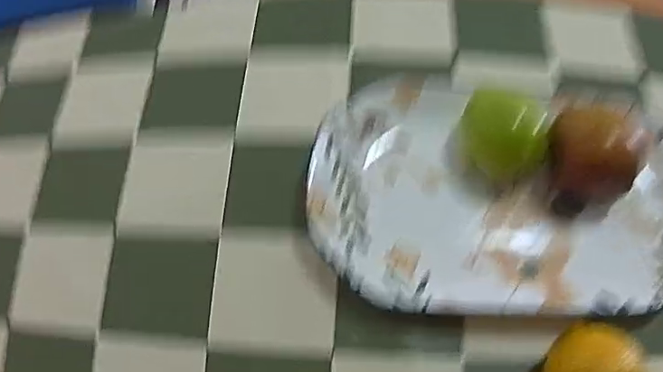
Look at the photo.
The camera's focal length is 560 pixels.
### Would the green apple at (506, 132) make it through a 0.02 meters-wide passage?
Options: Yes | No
No

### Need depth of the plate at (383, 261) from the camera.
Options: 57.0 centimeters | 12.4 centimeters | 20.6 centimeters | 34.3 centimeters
34.3 centimeters

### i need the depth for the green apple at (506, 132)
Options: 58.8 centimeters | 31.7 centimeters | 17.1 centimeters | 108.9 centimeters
31.7 centimeters

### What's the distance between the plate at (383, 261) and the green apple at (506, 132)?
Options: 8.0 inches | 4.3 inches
4.3 inches

